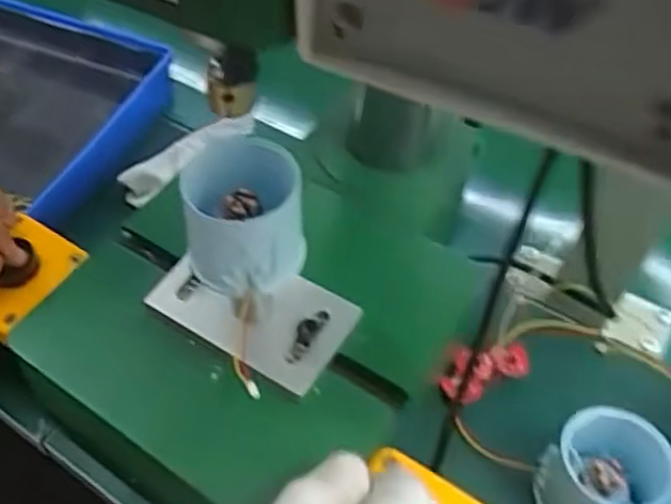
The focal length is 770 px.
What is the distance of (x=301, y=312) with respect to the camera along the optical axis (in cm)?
40.0

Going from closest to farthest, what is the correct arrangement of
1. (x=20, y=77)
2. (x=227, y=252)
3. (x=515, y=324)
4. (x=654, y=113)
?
(x=654, y=113) → (x=227, y=252) → (x=515, y=324) → (x=20, y=77)

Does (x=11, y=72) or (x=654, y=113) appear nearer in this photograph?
(x=654, y=113)

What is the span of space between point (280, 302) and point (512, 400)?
16.3 centimetres

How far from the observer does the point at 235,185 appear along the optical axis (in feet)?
1.113

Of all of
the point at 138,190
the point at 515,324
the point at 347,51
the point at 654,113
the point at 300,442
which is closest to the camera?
the point at 654,113

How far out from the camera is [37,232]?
1.486 ft

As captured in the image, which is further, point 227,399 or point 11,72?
point 11,72

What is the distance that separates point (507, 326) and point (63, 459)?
27.3 centimetres

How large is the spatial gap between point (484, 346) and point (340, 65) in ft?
1.072

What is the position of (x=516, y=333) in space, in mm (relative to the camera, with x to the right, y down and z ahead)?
(107, 49, 478)

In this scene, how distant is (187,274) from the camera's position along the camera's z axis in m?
0.414

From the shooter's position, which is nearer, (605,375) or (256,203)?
(256,203)

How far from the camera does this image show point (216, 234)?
0.323 m

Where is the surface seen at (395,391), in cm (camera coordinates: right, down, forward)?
(2.9, 6.9, 39.2)

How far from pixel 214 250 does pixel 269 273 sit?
0.029 metres

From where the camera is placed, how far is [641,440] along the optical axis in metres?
0.406

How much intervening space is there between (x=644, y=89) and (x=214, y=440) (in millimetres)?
282

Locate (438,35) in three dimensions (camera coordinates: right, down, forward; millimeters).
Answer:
(20, -43, 155)

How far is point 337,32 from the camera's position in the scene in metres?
0.162

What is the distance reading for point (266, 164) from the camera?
0.337m

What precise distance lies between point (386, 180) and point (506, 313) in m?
0.108

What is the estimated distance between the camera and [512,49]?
0.489 ft
